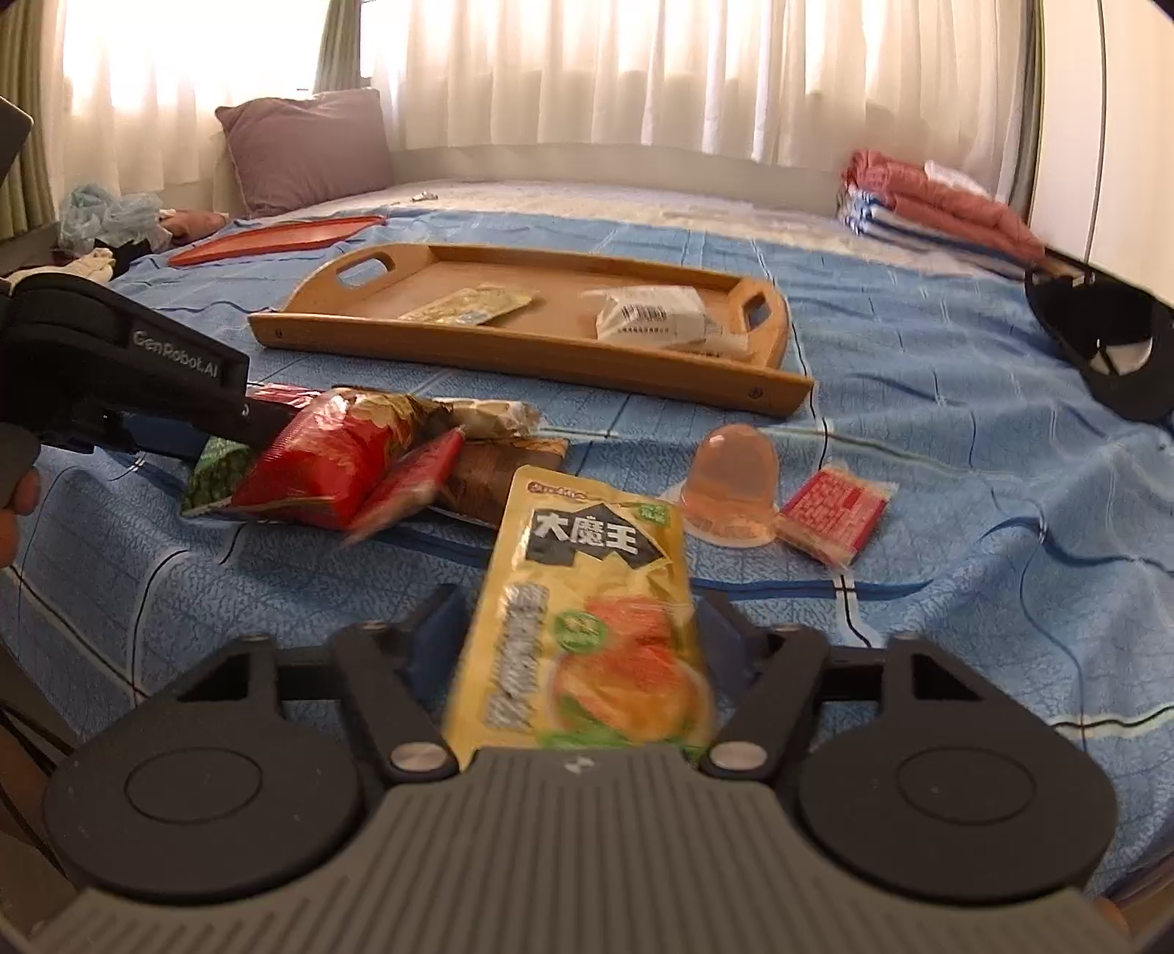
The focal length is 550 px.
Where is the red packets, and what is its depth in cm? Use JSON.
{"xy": [321, 456], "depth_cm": 17.9}
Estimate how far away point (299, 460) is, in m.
0.177
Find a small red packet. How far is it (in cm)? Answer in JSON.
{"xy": [832, 510], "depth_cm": 20.8}
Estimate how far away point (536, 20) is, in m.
1.325
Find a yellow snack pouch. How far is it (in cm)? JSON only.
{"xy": [587, 616], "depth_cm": 12.1}
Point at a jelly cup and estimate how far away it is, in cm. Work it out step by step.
Position in the image: (730, 485)
Opposite edges: (724, 546), (731, 424)
Size in pixels = √((731 - 724)² + (546 - 424)²) = 122 px
Real size ≈ 4.6 cm
Depth = focal length × real size / size in pixels = 550 × 4.6 / 122 = 20.7 cm
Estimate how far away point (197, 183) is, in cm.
106.6
